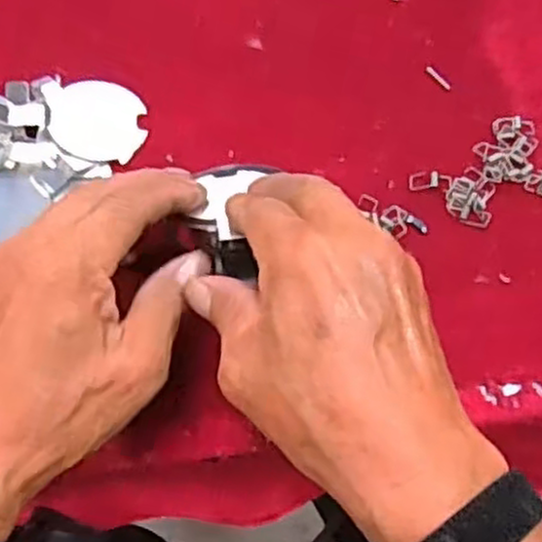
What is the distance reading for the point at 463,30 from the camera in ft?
1.518

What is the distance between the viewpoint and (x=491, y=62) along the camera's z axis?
17.58 inches

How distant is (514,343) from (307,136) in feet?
0.557

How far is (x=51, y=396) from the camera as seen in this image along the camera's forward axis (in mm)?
300

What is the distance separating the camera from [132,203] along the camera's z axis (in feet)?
1.094

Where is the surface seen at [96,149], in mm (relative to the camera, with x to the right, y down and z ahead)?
(-97, -67, 438)

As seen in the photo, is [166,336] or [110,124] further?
[110,124]

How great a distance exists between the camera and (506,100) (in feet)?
1.416

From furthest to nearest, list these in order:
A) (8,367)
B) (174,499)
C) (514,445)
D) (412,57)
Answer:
(412,57) → (174,499) → (514,445) → (8,367)

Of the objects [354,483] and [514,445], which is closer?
[354,483]

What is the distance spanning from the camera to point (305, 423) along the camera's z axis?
259 mm

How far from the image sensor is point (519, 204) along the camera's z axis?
399 millimetres

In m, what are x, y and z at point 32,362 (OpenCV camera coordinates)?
(-0.092, 0.036, 0.300)

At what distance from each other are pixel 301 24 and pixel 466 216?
0.565 feet

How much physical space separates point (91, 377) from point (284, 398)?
0.086 meters

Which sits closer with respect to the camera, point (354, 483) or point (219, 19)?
point (354, 483)

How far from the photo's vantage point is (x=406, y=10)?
477 millimetres

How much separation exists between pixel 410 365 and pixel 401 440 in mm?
30

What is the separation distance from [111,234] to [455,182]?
0.632ft

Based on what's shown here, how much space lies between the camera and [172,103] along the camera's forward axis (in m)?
0.460

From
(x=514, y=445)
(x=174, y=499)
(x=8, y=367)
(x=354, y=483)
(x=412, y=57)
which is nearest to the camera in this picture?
(x=354, y=483)

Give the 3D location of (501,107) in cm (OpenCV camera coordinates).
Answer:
(13.5, -9.5, 42.9)

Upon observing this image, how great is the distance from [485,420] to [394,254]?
0.383ft
